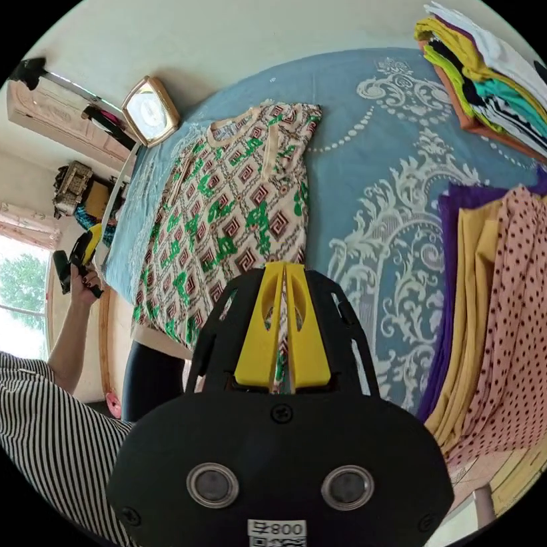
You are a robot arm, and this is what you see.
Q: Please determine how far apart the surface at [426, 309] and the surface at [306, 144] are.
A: About 49.1 cm, straight-line.
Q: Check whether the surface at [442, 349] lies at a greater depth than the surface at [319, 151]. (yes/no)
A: No
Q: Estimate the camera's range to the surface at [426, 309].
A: About 26.4 cm from the camera.
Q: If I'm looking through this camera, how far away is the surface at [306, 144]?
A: Around 43.7 cm.
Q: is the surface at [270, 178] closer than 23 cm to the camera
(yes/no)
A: No
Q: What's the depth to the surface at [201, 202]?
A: 63.9 cm or so.
